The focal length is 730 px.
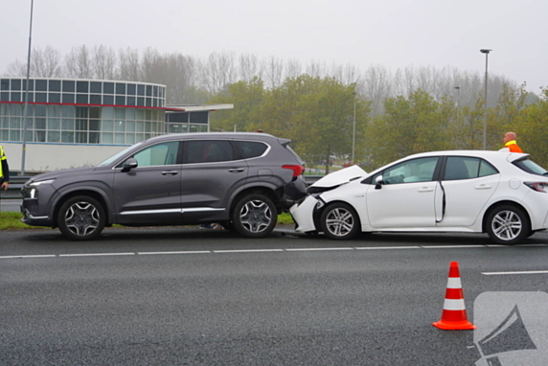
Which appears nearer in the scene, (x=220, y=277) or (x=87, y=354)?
(x=87, y=354)

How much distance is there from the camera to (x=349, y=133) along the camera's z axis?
7431cm

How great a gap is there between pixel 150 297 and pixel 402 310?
2639 millimetres

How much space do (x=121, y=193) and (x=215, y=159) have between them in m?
1.70

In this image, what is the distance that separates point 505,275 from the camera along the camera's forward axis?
29.2 feet

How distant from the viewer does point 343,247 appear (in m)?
11.6

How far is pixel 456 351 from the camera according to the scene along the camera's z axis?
566 cm

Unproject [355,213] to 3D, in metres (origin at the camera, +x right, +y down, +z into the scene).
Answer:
(1.39, 0.51, 12.35)

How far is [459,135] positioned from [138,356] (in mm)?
60879

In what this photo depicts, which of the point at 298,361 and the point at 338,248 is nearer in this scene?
the point at 298,361

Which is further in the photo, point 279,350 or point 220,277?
point 220,277

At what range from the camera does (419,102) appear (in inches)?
2505

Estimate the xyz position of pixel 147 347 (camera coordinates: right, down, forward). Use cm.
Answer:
(-100, 130, 580)

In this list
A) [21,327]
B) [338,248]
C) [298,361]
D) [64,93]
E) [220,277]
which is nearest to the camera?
[298,361]

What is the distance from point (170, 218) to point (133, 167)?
107 centimetres

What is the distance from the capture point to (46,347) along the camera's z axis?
5.81 m

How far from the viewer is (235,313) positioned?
6941mm

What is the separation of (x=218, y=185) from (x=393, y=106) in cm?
5339

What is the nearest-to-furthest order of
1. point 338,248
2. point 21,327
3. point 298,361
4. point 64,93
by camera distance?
point 298,361
point 21,327
point 338,248
point 64,93

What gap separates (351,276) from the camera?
8989 millimetres

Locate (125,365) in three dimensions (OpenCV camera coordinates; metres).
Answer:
(-1.08, 1.32, 5.32)

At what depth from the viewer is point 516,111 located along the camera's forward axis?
6272cm

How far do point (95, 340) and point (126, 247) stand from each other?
18.8 ft
